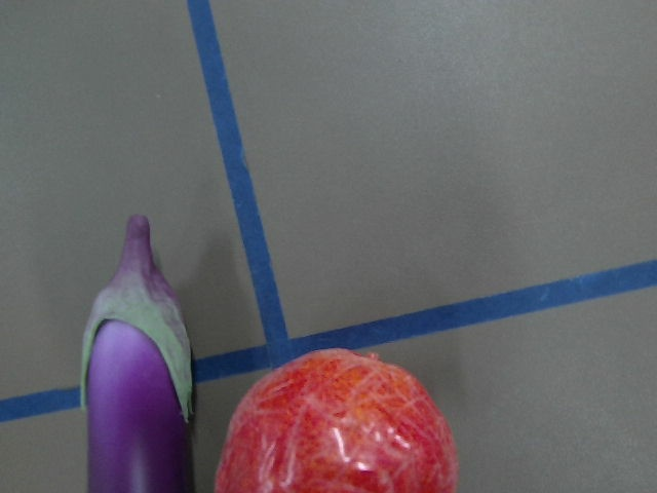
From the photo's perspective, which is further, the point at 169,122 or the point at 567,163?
the point at 169,122

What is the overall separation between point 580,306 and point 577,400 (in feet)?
0.121

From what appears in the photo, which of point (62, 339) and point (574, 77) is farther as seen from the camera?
point (62, 339)

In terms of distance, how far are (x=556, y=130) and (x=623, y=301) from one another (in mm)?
73

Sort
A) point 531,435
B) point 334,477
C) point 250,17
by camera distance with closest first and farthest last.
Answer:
point 334,477 → point 531,435 → point 250,17

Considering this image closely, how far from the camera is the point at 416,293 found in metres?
0.196

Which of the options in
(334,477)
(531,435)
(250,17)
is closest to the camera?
(334,477)

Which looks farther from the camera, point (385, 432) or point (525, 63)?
point (525, 63)

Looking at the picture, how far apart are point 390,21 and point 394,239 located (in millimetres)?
93

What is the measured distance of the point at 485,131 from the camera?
0.195 meters

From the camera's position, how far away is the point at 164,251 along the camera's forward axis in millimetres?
209

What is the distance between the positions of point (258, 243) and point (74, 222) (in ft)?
0.283

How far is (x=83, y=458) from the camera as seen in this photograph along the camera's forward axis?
0.211m

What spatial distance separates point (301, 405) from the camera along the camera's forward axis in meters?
0.134

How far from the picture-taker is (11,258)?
21.8cm

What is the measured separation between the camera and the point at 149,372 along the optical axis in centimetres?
17.2

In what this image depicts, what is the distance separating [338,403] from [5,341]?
0.173 meters

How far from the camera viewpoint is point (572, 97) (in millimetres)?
192

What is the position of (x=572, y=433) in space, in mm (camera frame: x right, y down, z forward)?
(96, 75, 187)

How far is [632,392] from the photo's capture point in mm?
185

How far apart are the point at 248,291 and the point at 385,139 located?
87 mm

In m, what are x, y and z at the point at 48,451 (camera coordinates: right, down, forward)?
(-0.126, 0.093, 0.213)

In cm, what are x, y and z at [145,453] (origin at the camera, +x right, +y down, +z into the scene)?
(-6.5, 7.4, 16.9)
